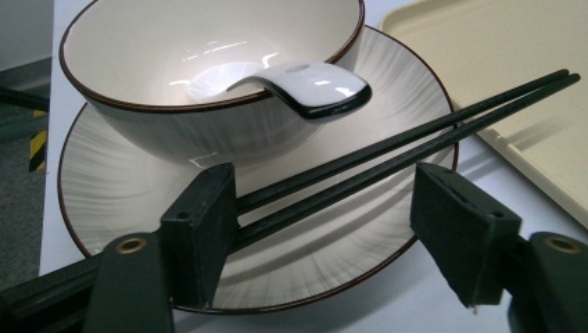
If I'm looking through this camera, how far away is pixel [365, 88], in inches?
2.5 in.

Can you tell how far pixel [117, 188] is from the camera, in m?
0.143 m.

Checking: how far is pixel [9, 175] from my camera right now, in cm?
100.8 cm.

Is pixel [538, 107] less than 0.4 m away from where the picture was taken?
Yep.

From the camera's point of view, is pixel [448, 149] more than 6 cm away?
Yep.

